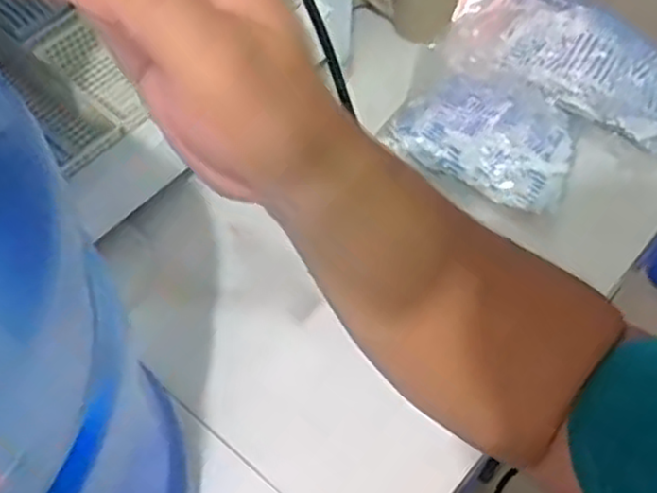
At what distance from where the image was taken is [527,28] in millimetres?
782

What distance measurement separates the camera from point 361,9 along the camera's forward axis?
811 mm

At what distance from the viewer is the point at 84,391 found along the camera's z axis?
31.6 centimetres

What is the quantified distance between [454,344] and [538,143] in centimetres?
41.3

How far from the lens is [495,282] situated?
31.4 centimetres

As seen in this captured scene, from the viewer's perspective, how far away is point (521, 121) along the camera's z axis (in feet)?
2.271

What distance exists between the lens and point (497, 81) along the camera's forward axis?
74.2cm

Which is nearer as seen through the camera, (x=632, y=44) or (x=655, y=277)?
(x=632, y=44)

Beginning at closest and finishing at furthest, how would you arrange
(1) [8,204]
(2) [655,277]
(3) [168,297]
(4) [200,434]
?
(1) [8,204], (4) [200,434], (3) [168,297], (2) [655,277]

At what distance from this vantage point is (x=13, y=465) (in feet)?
0.974

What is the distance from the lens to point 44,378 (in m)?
0.304

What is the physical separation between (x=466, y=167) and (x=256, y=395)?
0.282 metres

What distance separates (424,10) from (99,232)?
0.406 m

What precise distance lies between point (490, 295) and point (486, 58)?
517mm

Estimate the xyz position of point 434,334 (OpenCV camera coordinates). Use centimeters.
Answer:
(4.6, 3.8, 31.8)

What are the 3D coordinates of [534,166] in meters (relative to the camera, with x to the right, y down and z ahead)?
(0.187, -0.072, 0.670)

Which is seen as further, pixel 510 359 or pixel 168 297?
pixel 168 297

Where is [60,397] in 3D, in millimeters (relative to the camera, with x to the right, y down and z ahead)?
(-109, 62, 309)

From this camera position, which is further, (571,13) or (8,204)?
(571,13)

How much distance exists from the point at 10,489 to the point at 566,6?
72.8 centimetres

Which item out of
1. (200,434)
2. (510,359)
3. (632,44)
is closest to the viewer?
(510,359)

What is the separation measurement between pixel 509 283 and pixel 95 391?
185 mm

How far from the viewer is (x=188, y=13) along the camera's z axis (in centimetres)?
21.8
